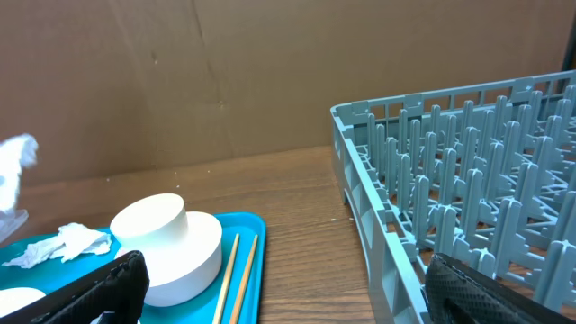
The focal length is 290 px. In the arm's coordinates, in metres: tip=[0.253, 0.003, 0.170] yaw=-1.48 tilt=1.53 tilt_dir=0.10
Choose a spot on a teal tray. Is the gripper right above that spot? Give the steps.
Teal tray: pixel (52, 274)
Where the gripper would land: below the picture
Offset right in the picture: about -0.346 m
Offset up in the picture: about 0.206 m
Picture right, in the arm's axes = (cos(yaw), sin(yaw)) = (cos(-1.48), sin(-1.48)) = (0.091, -0.996)
Picture up, in the arm's axes = (-sin(yaw), cos(yaw)) = (0.996, 0.091)
Move = offset right * picture right + offset up * picture up = -0.346 * (0.091, -0.996) + 0.206 * (0.996, 0.091) = (0.174, 0.363) m
New position = tip + move = (0.253, 0.003) + (0.174, 0.363) = (0.427, 0.366) m
Length of the move = sqrt(0.174^2 + 0.363^2) = 0.403 m
Lined up (within 0.02 m)? 0.403 >= 0.02, so no
